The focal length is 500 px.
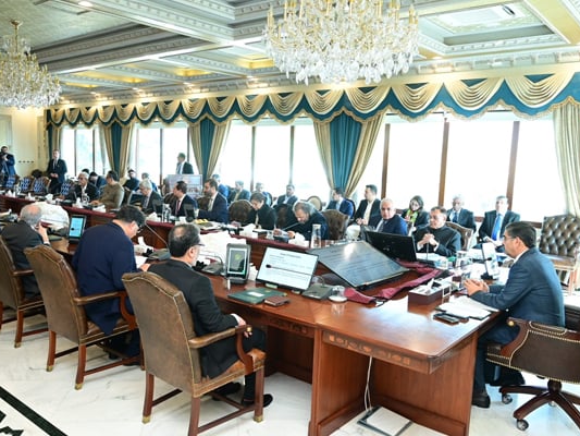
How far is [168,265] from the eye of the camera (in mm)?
2690

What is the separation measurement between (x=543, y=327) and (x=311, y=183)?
742cm

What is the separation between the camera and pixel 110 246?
337 cm

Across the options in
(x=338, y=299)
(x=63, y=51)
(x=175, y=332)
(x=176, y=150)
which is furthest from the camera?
(x=176, y=150)

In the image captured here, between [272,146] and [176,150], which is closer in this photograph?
[272,146]

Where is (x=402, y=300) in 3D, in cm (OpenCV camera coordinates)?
(70, 52, 320)

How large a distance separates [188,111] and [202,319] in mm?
9377

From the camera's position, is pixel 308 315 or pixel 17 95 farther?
pixel 17 95

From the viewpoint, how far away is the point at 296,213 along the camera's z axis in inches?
240

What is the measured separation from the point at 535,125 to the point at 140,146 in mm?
9786

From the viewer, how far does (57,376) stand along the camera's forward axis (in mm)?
3511

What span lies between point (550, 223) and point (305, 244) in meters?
3.76

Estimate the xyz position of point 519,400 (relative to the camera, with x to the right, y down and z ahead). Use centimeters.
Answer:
(159, 127, 359)

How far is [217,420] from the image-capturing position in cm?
288

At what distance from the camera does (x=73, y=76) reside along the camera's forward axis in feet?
35.1

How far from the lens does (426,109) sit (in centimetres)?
796

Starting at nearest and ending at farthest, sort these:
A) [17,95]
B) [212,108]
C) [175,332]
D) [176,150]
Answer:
[175,332] → [17,95] → [212,108] → [176,150]

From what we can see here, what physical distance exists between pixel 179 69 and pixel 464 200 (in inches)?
248

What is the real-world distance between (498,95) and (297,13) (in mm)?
3528

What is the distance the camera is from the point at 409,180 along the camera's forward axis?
8.90 m

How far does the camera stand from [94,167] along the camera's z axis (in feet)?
49.1

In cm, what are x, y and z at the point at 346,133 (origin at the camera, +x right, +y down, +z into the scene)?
(100, -150, 895)

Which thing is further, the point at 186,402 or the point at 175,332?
the point at 186,402
